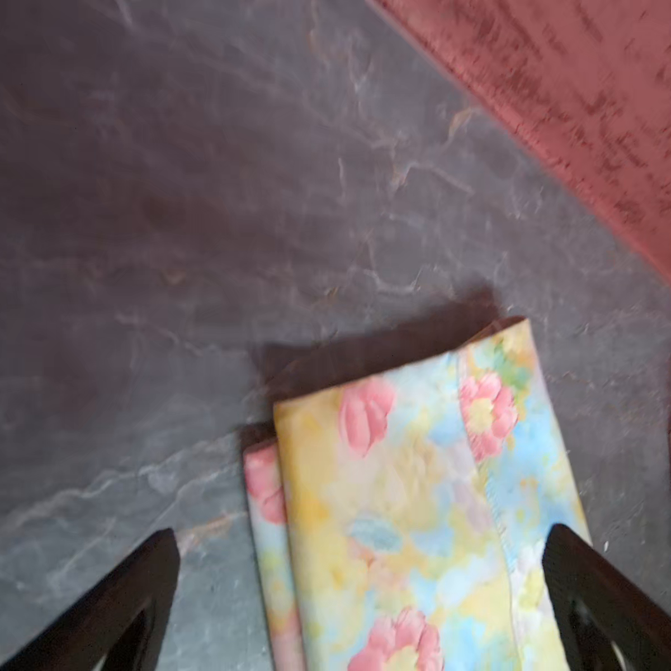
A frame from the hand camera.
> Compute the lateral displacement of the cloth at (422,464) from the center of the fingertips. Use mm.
30 to the right
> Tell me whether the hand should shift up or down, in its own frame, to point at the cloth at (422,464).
down
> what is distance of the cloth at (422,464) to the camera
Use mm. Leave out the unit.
183
